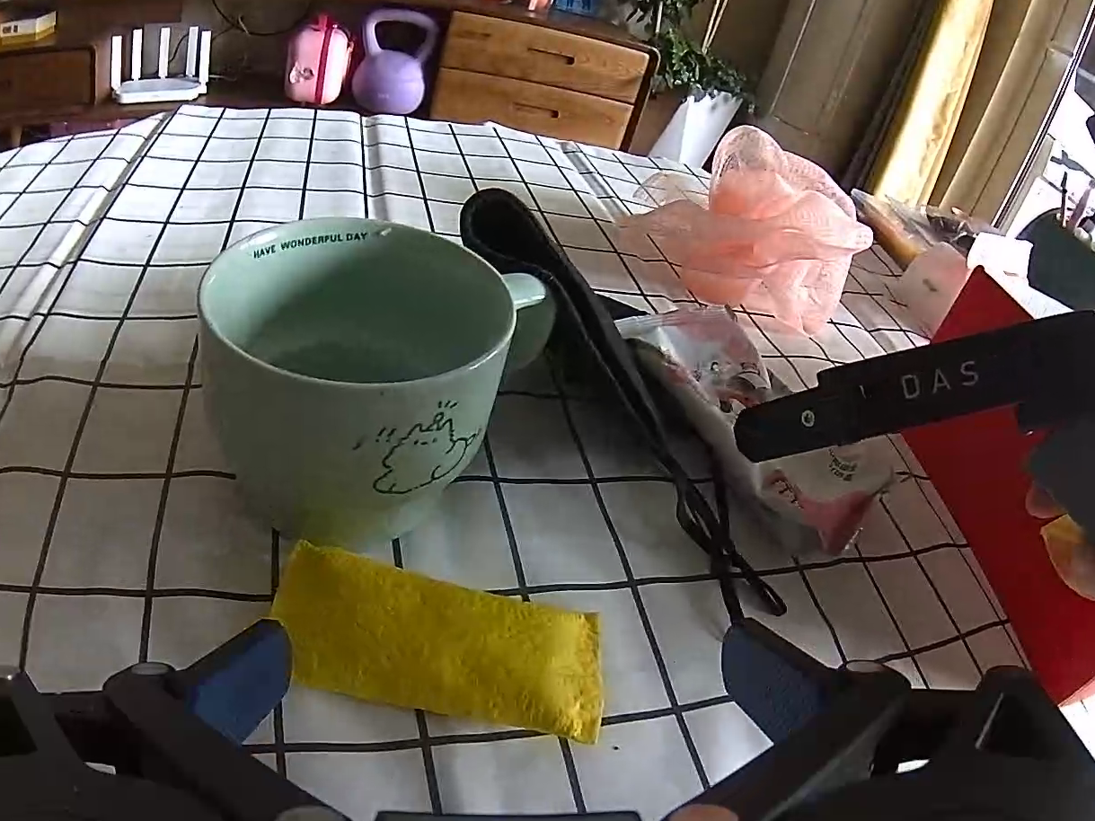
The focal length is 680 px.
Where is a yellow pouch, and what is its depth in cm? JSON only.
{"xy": [372, 630], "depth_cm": 16.9}
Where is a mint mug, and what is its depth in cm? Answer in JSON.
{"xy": [352, 342], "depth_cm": 21.8}
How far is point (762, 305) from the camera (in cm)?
37.6
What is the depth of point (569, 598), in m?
0.210
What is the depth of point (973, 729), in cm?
6.7
